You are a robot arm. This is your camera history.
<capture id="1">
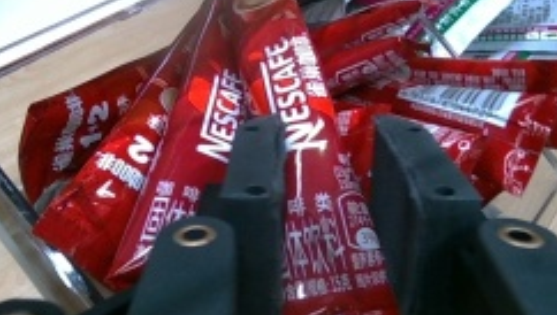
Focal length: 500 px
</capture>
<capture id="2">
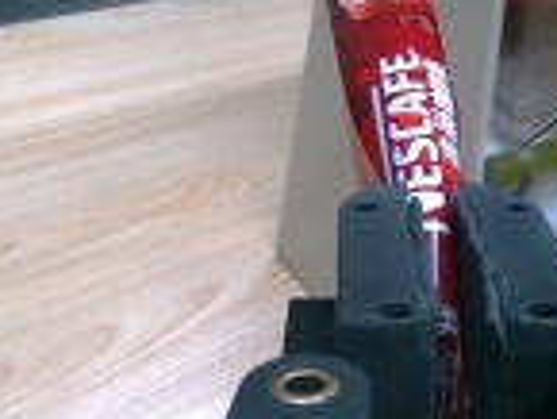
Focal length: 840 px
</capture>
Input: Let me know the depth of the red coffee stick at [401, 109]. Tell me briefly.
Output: 12.4 cm.
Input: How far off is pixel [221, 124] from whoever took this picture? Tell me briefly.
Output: 46.0 cm or so.
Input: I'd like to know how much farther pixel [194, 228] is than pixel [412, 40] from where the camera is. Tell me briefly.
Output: Around 26.4 cm deeper.
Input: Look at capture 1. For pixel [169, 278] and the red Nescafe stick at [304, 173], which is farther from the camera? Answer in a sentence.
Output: The red Nescafe stick at [304, 173] sits farther back.
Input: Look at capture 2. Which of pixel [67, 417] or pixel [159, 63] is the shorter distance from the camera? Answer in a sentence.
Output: Pixel [67, 417] is nearer the lens.
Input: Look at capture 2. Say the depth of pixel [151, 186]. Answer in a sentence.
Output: I'd say 41.6 cm.
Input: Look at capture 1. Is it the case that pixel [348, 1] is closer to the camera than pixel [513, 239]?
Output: no
